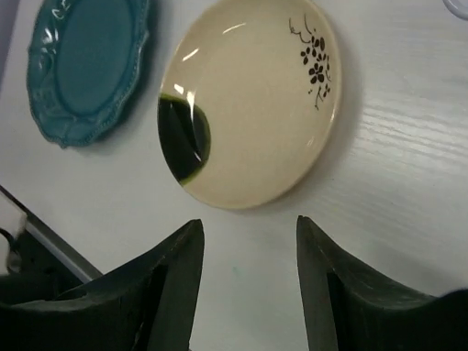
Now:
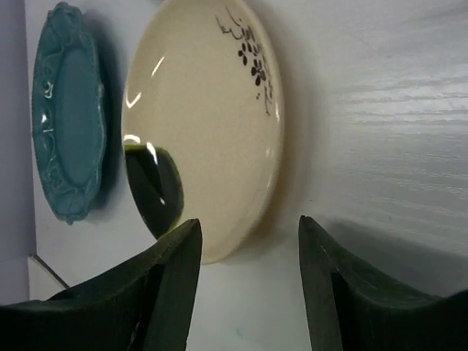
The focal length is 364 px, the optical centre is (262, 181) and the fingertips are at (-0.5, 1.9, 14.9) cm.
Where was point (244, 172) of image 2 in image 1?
[280, 147]
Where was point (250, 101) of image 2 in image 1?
[301, 93]
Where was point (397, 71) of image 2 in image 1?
[425, 108]
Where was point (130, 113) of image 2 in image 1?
[175, 66]
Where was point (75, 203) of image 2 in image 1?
[75, 131]
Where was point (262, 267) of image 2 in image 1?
[274, 222]
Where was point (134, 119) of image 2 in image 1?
[177, 73]
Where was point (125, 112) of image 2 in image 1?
[171, 63]
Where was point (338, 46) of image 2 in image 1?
[386, 76]
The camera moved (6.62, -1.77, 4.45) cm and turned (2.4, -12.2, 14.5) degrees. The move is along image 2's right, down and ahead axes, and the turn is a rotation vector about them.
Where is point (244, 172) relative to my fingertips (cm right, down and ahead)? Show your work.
Match in image 1: (280, 147)
Lens distortion: small
Corrected for the turn = (280, 147) rotated by (-2.4, 12.2, -14.5) degrees = (351, 148)
Parallax in x = 351 − 244 = 107 px
Pixels from centre = 351 − 262 = 89 px
Depth = (focal length × move right − pixels from centre × move ahead) ÷ parallax = (364 × 6.62 − 89 × 4.45) ÷ 107 = (2409.68 − 396.05) ÷ 107 = 2013.63 ÷ 107 = 18.8 cm
Right of the camera = (x − centre x) × depth ÷ focal length = (244 − 262) × 18.8 ÷ 364 = -0.9 cm
Down from the camera = (y − centre y) × depth ÷ focal length = (172 − 181) × 18.8 ÷ 364 = -0.5 cm
From the fingertips = (right, down, depth) − fingertips = (-0.9, -0.5, 18.8) − (-0.5, 1.9, 14.9) = (-0.4, -2.4, 3.9) cm
Between the fingers? no
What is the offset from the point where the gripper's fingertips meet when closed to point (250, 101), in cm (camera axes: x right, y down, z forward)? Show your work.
Match in image 1: (301, 93)
Lens distortion: small
Corrected for the turn = (301, 93) rotated by (-2.4, 12.2, -14.5) degrees = (358, 89)
Parallax in x = 358 − 250 = 108 px
Pixels from centre = 358 − 262 = 96 px
Depth = (focal length × move right − pixels from centre × move ahead) ÷ parallax = (364 × 6.62 − 96 × 4.45) ÷ 108 = (2409.68 − 427.2) ÷ 108 = 1982.48 ÷ 108 = 18.4 cm
Right of the camera = (x − centre x) × depth ÷ focal length = (250 − 262) × 18.4 ÷ 364 = -0.6 cm
Down from the camera = (y − centre y) × depth ÷ focal length = (101 − 181) × 18.4 ÷ 364 = -4.0 cm
From the fingertips = (right, down, depth) − fingertips = (-0.6, -4.0, 18.4) − (-0.5, 1.9, 14.9) = (-0.1, -5.9, 3.5) cm
Between the fingers? no
